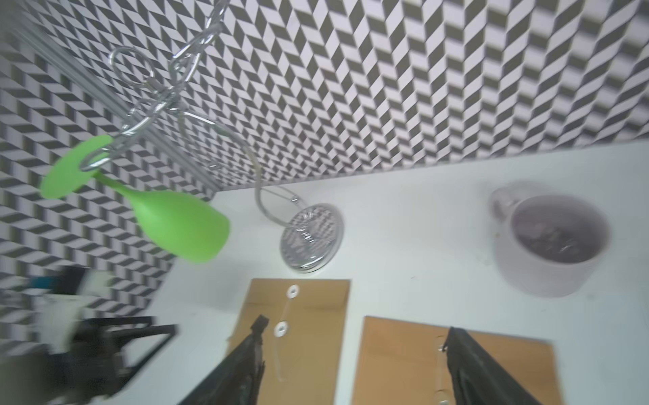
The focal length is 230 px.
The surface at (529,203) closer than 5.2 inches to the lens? No
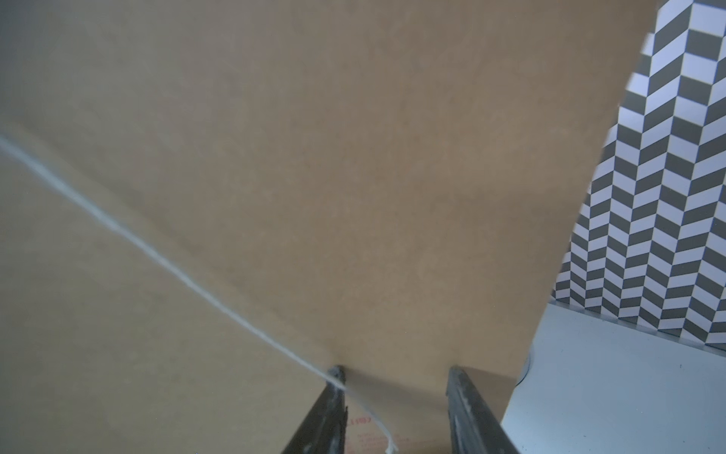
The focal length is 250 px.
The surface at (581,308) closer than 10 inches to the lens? No
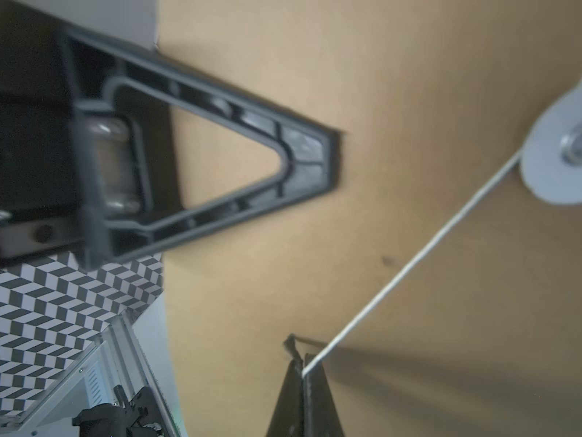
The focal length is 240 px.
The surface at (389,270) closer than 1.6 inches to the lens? No
